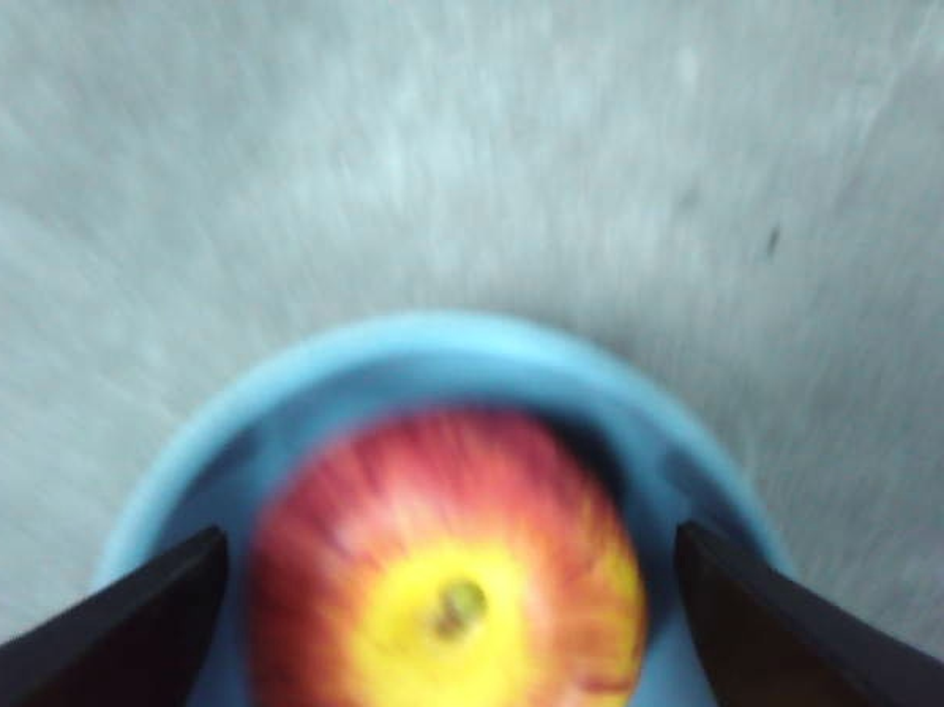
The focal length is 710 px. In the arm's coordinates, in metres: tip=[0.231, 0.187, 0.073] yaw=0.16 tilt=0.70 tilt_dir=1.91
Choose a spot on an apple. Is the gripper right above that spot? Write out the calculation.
Apple: pixel (447, 609)
Where the gripper would land: (457, 547)
Offset right in the image: about 0.000 m
Offset up in the image: about -0.010 m
Image right, in the arm's axes = (cos(yaw), sin(yaw)) = (cos(0.16), sin(0.16)) = (0.987, 0.159)
Image up, in the arm's axes = (-sin(yaw), cos(yaw)) = (-0.159, 0.987)
Move = offset right * image right + offset up * image up = 0.000 * (0.987, 0.159) + (-0.010) * (-0.159, 0.987) = (0.002, -0.010) m
New position = tip + move = (0.231, 0.187) + (0.002, -0.010) = (0.233, 0.177) m
Length of the move = sqrt(0.002^2 + (-0.010)^2) = 0.010 m
Lined up (within 0.02 m)? 0.010 < 0.02, so yes
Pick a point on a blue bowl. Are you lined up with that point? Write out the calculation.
Blue bowl: pixel (408, 370)
Where the gripper would land: (457, 547)
Offset right in the image: about -0.010 m
Offset up in the image: about 0.034 m
Image right, in the arm's axes = (cos(yaw), sin(yaw)) = (cos(0.16), sin(0.16)) = (0.987, 0.159)
Image up, in the arm's axes = (-sin(yaw), cos(yaw)) = (-0.159, 0.987)
Move = offset right * image right + offset up * image up = -0.010 * (0.987, 0.159) + 0.034 * (-0.159, 0.987) = (-0.015, 0.032) m
New position = tip + move = (0.231, 0.187) + (-0.015, 0.032) = (0.216, 0.219) m
Length of the move = sqrt((-0.015)^2 + 0.032^2) = 0.035 m
Lined up (within 0.02 m)? 0.035 >= 0.02, so no
